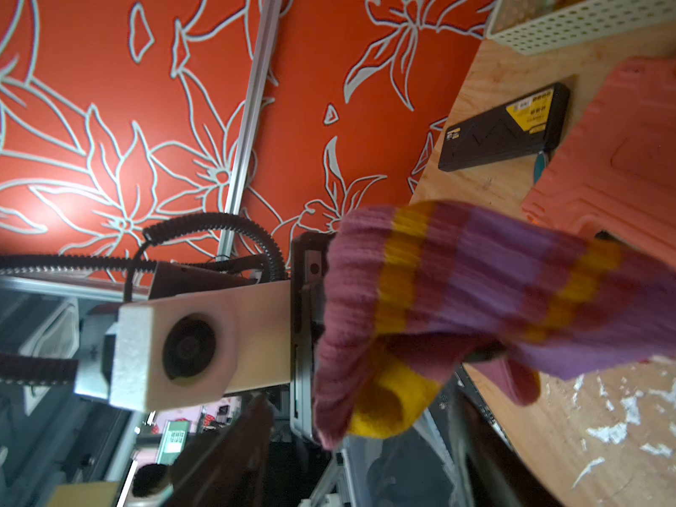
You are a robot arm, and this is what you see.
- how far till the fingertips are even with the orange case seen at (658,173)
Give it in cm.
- 20.0 cm
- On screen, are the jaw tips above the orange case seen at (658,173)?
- no
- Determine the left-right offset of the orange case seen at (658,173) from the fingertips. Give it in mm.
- 271 mm to the right
